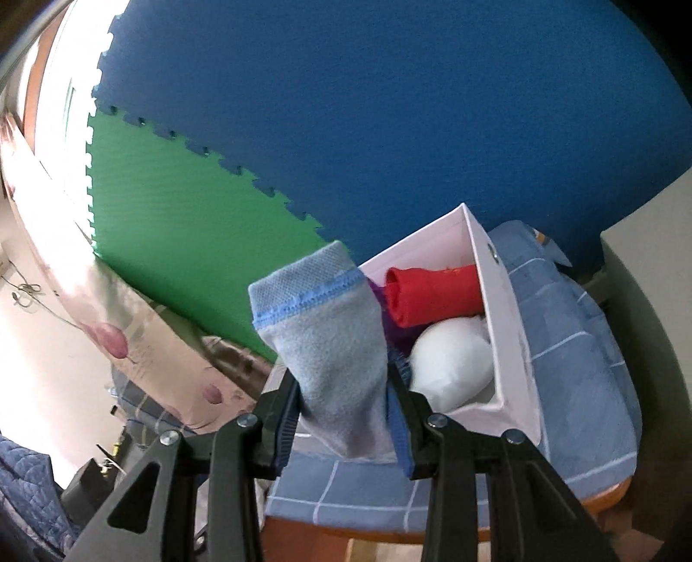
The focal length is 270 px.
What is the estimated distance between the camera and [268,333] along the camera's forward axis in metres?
0.092

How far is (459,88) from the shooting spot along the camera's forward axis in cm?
24.7

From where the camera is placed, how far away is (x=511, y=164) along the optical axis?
0.303 metres

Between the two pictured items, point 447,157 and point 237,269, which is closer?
point 447,157

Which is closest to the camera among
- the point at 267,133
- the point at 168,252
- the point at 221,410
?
the point at 267,133

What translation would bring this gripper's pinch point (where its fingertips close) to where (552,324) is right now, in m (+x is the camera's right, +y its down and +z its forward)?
(0.248, -0.006, 0.111)

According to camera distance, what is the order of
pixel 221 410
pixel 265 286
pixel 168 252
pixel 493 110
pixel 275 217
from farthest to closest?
pixel 221 410 → pixel 168 252 → pixel 275 217 → pixel 493 110 → pixel 265 286

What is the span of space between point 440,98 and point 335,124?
155 mm

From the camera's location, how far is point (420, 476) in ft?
0.208

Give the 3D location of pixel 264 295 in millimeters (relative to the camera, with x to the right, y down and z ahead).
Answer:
(-28, -1, 93)

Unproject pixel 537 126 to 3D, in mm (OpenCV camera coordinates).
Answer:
(284, -251, 243)

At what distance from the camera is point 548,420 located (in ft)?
0.593

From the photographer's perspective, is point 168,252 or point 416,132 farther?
point 168,252

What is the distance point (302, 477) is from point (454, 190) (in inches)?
20.67

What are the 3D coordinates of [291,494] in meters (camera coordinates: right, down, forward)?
(-0.083, 0.326, 0.347)

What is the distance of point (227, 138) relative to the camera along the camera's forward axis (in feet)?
1.129

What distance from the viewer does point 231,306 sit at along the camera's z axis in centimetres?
70.1

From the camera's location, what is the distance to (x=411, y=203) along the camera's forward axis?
403 mm

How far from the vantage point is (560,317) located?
237 millimetres

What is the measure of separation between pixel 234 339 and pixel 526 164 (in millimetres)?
911

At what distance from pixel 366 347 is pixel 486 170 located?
37.3 centimetres

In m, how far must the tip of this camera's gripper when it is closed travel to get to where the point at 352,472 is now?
0.280

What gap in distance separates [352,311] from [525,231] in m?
0.422

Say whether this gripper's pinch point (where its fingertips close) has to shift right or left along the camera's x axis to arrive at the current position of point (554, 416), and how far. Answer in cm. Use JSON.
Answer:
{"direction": "right", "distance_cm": 20.7}

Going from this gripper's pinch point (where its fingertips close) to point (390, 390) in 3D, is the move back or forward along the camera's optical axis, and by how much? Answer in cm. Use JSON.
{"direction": "back", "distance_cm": 2.7}

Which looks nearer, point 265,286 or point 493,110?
point 265,286

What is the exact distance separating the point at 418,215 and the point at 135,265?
79.6 cm
